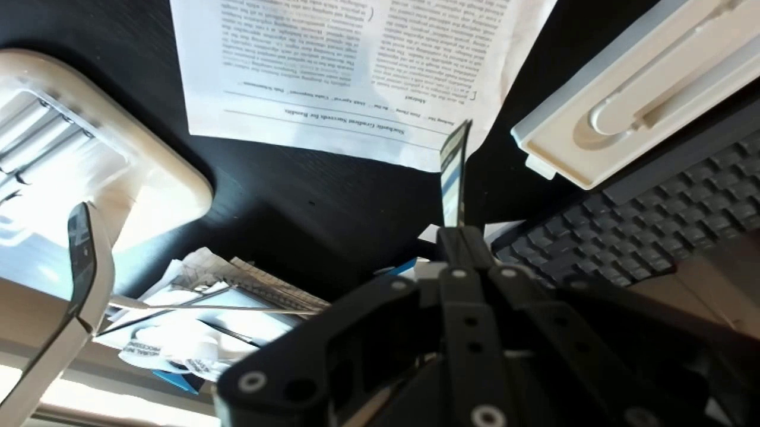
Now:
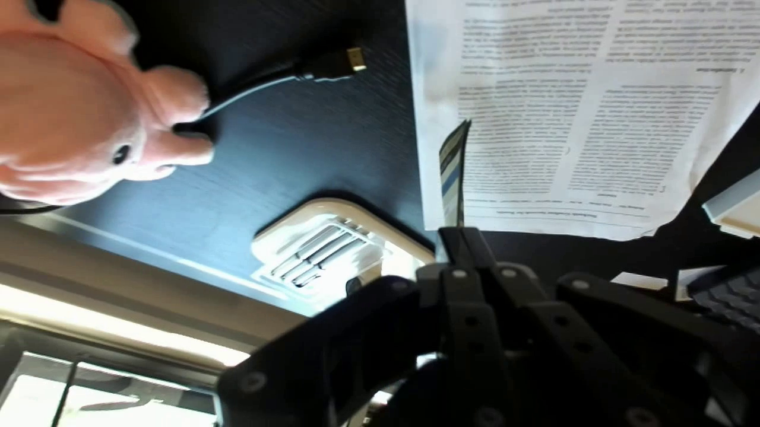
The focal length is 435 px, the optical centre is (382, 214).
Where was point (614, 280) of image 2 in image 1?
[421, 234]
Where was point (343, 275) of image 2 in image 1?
[60, 196]
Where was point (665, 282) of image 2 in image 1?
hidden
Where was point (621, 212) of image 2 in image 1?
[431, 127]
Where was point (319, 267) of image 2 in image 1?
[19, 179]
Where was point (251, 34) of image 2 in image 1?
out of view
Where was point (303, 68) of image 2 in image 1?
out of view
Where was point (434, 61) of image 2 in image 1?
out of view
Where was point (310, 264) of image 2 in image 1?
[2, 173]
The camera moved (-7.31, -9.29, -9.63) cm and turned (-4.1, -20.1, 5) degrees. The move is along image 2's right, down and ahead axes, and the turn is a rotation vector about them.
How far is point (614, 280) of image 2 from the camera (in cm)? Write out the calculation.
In image 1: (421, 234)
Lens distortion: small
With the camera's turn undone = (421, 234) rotated by (4.1, 20.1, -5) degrees = (587, 192)
Parallax in y = 192 - 280 = -88 px
Pixels from centre = 192 - 214 = -22 px
Depth = (focal length * move down - pixels from centre * move ahead) / parallax = (435 * (-9.29) - (-22) * (-9.63)) / (-88) = (-4041.15 - 211.86) / (-88) = -4253.01 / (-88) = 48.3 cm
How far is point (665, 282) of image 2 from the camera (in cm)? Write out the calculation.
In image 1: hidden, so can't triangulate
Depth ≈ 47.6 cm
